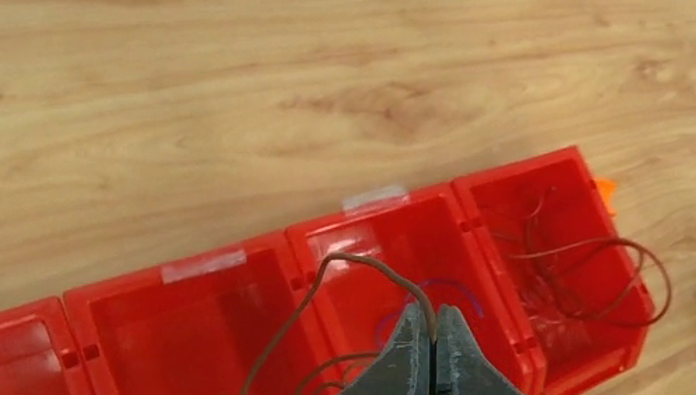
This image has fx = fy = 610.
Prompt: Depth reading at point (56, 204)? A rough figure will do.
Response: 43 cm.

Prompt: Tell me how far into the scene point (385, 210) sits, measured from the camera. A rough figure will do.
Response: 39 cm.

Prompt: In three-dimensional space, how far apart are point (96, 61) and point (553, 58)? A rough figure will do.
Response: 40 cm.

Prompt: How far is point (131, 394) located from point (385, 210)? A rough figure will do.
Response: 19 cm.

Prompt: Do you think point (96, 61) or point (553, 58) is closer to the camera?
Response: Point (96, 61).

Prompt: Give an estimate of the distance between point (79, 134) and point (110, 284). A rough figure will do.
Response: 15 cm.

